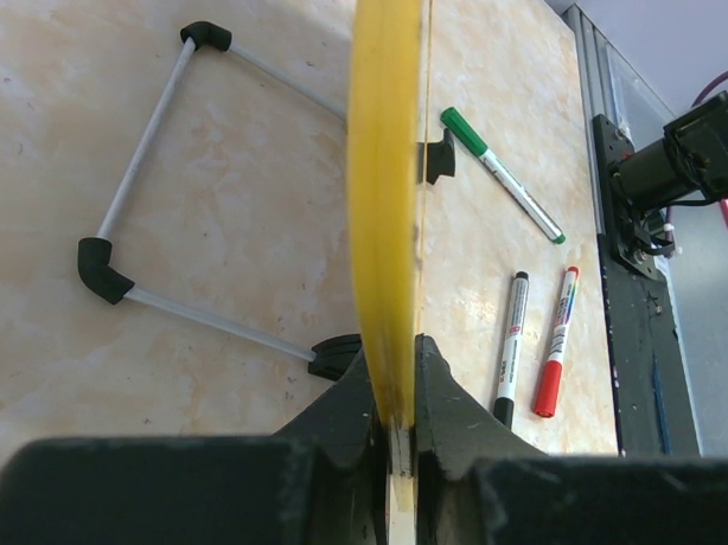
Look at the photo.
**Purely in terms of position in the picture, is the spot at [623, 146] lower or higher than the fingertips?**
Higher.

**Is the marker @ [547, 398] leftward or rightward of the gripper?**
Right.

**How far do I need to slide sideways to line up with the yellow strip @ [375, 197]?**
0.3 cm left.

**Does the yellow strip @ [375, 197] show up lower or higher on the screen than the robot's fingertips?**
Higher.

